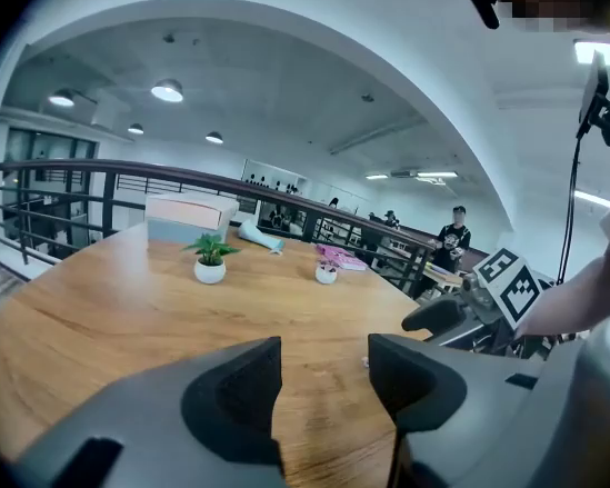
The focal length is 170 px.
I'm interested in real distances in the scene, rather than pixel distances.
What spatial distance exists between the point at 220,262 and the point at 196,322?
0.141m

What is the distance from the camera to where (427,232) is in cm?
433.1

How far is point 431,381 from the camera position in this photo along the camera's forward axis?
37 millimetres

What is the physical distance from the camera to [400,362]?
0.053m

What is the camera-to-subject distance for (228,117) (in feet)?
13.223

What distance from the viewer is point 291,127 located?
4.485m

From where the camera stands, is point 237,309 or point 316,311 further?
point 316,311

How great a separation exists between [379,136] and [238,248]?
4401 mm

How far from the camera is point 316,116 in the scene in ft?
12.108

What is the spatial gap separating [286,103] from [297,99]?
0.389m

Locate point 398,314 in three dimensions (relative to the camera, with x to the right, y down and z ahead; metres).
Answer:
(0.256, 0.193, 0.398)

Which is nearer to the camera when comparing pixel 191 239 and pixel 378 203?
pixel 191 239

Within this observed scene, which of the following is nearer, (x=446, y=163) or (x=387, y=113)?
(x=387, y=113)

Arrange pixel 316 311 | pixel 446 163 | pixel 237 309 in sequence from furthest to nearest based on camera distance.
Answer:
pixel 446 163 > pixel 316 311 > pixel 237 309

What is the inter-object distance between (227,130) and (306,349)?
5.908 meters

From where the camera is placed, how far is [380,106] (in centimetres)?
256.8

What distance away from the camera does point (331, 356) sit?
22.1 centimetres

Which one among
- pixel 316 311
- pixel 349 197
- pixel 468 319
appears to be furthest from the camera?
pixel 349 197

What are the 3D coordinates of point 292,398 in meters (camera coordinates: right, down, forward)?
(-0.018, 0.172, 0.146)

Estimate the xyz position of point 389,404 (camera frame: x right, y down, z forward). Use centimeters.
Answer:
(3.8, 7.6, 5.3)

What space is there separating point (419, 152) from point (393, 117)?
4.318 ft

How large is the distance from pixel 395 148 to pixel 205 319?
5.080 meters

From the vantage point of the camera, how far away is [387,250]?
2.092m
